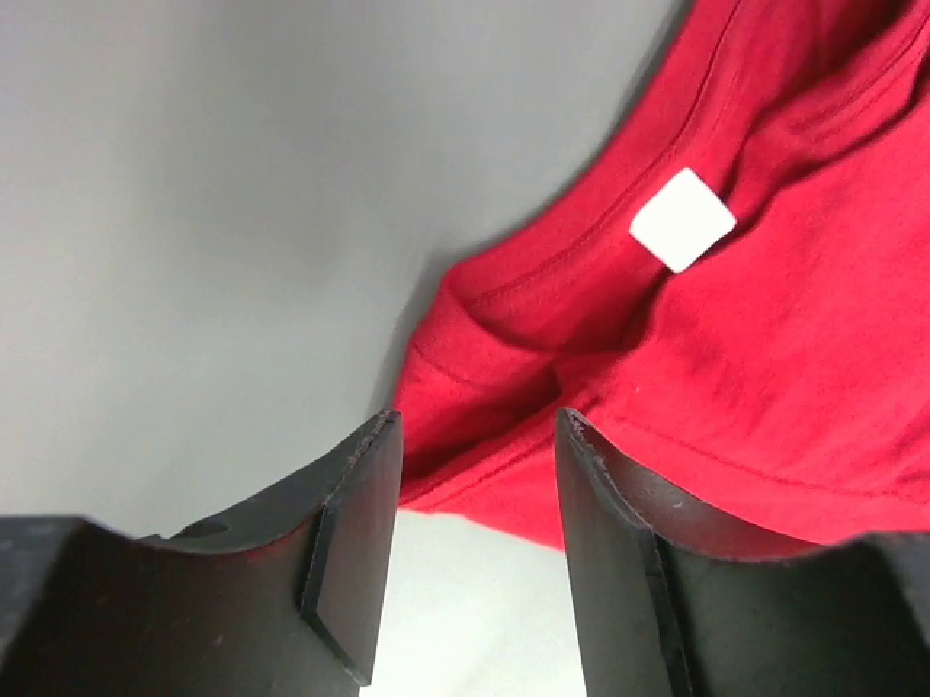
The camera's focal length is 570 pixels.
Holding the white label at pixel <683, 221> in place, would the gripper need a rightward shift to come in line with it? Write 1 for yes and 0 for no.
1
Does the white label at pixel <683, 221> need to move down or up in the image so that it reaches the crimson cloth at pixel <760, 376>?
Down
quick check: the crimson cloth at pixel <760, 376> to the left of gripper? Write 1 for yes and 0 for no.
0
